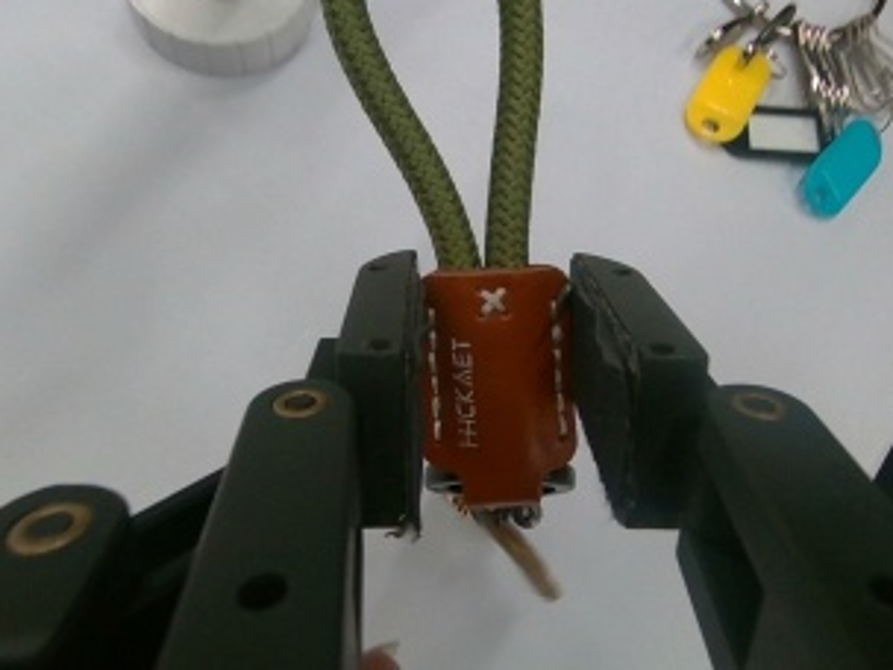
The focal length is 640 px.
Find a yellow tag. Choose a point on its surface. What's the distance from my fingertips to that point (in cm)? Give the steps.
Where the fingertips would meet: at (483, 290), depth ≈ 10.8 cm
Yellow tag: at (729, 89), depth ≈ 23.5 cm
Forward = object depth - fingertip depth = 23.5 - 10.8 = 12.7 cm
Right of the fingertips ≈ 9.7 cm
Down from the fingertips ≈ -8.0 cm
Straight-line distance = sqrt(forward^2 + right^2 + down^2) = sqrt(12.7^2 + 9.7^2 + (-8.0)^2) = 17.9 cm
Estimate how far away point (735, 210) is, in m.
0.23
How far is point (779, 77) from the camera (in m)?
0.24
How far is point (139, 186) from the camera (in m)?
0.20
